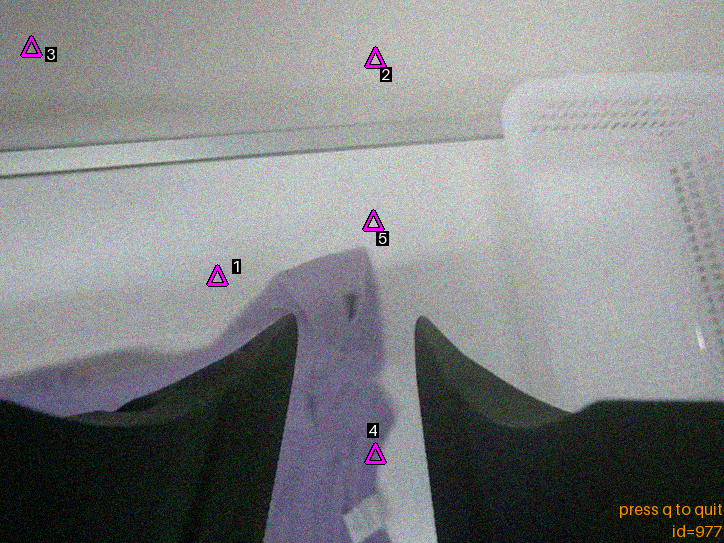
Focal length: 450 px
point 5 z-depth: 16.1 inches
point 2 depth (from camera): 12.3 inches
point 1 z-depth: 14.7 inches
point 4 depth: 14.5 inches
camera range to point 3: 9.8 inches
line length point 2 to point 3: 8.1 inches
